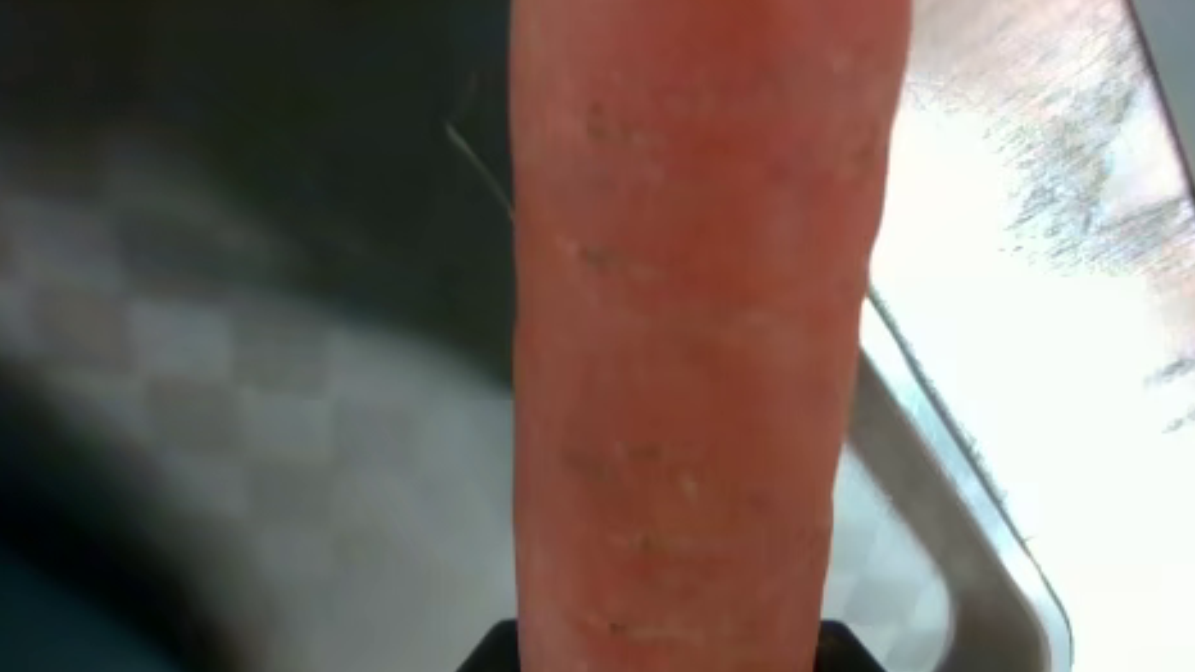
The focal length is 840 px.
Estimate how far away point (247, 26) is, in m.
0.09
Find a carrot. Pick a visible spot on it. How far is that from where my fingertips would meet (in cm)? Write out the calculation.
Where the fingertips would meet: at (668, 665), depth ≈ 9.5 cm
Carrot: at (711, 19), depth ≈ 5.5 cm
Ahead = object depth - fingertip depth = 5.5 - 9.5 = -4.0 cm
Right of the fingertips ≈ 0.3 cm
Down from the fingertips ≈ -5.7 cm
Total distance = √(ahead² + right² + down²) = √((-4.0)² + 0.3² + (-5.7)²) = 7.0 cm
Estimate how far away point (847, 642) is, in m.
0.08
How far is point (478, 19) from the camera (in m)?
0.09
